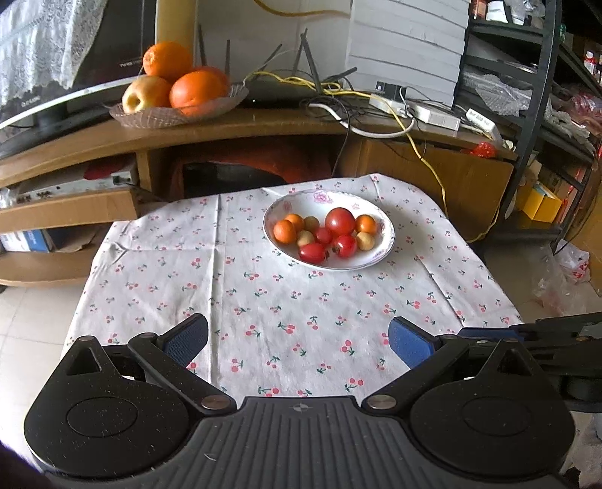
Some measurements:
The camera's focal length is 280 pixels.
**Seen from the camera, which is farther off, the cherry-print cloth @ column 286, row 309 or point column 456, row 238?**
Point column 456, row 238.

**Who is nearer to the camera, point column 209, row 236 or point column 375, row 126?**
Point column 209, row 236.

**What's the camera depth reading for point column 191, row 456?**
1.7 inches.

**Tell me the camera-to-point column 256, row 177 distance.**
21.2 inches.

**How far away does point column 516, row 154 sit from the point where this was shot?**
21.5 inches.

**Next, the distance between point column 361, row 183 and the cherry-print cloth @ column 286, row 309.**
11.5 inches.

